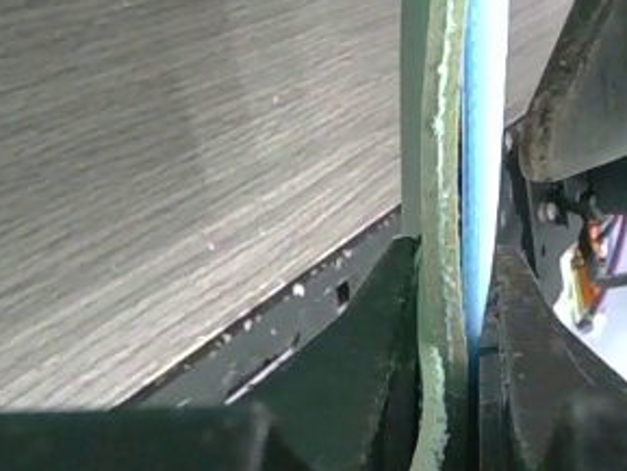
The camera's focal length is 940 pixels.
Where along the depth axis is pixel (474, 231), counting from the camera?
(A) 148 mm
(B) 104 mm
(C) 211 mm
(B) 104 mm
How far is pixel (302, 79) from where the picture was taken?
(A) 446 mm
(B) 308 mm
(B) 308 mm
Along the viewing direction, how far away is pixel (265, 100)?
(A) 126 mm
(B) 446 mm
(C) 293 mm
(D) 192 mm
(C) 293 mm
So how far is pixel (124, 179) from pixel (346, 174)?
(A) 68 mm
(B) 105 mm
(B) 105 mm
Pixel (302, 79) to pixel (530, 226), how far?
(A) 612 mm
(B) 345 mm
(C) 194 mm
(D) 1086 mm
(C) 194 mm
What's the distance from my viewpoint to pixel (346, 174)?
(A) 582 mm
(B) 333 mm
(B) 333 mm
